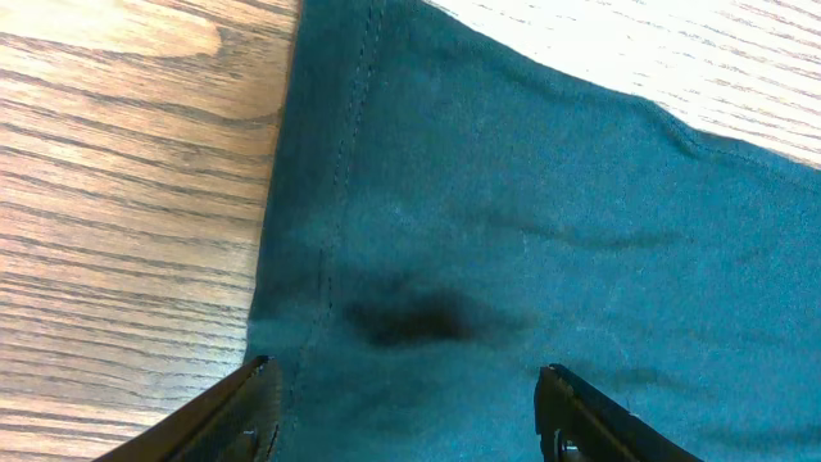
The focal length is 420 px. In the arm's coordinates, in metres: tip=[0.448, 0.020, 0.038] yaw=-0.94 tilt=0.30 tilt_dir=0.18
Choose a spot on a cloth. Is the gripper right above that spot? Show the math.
Cloth: pixel (515, 229)
Going straight down, the gripper lands at: (391, 308)
Error right in the image ≈ 0.041 m
Error up in the image ≈ 0.026 m
Image right, in the arm's axes = (cos(yaw), sin(yaw)) = (cos(-0.94), sin(-0.94)) = (0.590, -0.808)
Image up, in the arm's axes = (-sin(yaw), cos(yaw)) = (0.808, 0.590)
Move = error right * image right + error up * image up = 0.041 * (0.590, -0.808) + 0.026 * (0.808, 0.590) = (0.045, -0.018) m
Goal = tip + move = (0.448, 0.020) + (0.045, -0.018) = (0.493, 0.002) m
Length of the move = sqrt(0.045^2 + (-0.018)^2) = 0.048 m
Lined up (within 0.02 m)? 0.048 >= 0.02, so no
